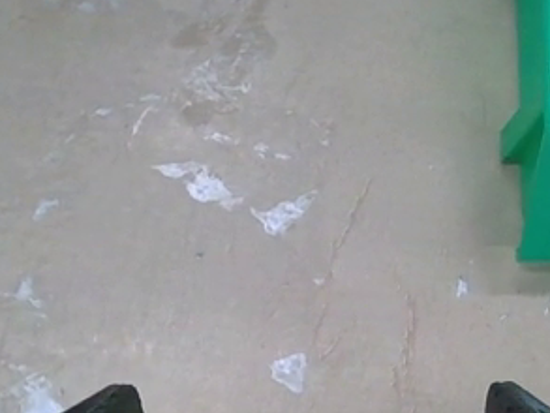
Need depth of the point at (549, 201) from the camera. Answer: 27.9 cm
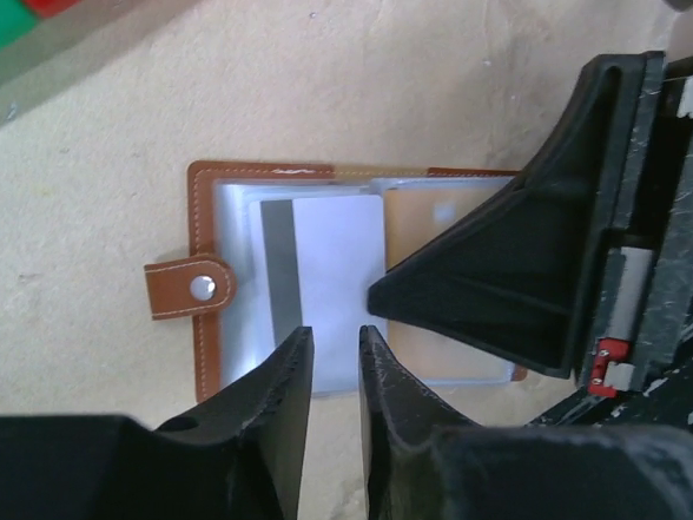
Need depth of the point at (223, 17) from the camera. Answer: 17.6 cm
